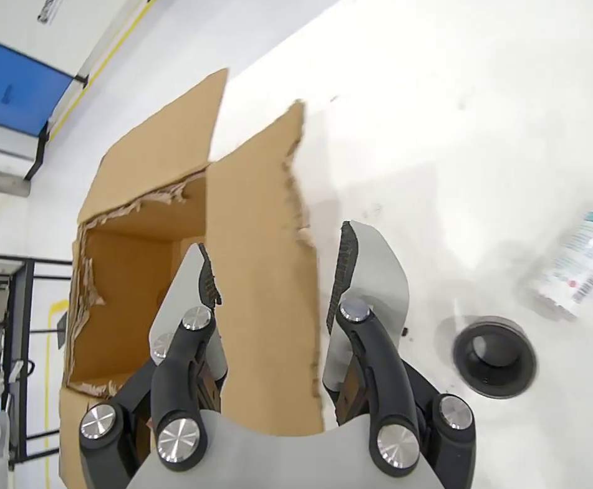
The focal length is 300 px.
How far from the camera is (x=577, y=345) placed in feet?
0.72

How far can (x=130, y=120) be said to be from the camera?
7.751ft

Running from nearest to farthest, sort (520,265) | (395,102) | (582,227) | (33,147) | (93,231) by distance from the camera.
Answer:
1. (582,227)
2. (520,265)
3. (395,102)
4. (93,231)
5. (33,147)

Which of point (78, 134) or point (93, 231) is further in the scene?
point (78, 134)

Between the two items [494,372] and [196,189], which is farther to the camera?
[196,189]

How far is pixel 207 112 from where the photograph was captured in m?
0.28

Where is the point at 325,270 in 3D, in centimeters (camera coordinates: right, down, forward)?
(3.0, 3.4, 37.4)

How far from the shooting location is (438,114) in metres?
0.31

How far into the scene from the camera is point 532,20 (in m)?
0.26

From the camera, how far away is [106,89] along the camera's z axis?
281.0cm

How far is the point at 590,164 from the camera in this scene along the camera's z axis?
228 millimetres

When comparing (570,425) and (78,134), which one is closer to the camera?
(570,425)

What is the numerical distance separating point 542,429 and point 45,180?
15.483 ft

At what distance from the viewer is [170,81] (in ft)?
6.78

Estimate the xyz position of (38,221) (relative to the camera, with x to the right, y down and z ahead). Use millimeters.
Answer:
(-3021, -262, 3425)

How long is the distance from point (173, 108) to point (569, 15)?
40.7 cm

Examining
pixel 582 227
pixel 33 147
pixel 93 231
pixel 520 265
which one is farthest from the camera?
pixel 33 147

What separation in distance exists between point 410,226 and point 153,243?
422 mm

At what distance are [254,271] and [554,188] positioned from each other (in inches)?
10.33

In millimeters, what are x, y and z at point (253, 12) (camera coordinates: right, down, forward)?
(-254, -1294, 1612)

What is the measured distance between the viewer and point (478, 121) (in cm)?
28.4

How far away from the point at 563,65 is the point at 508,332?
0.807 ft

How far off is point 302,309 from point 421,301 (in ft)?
0.57
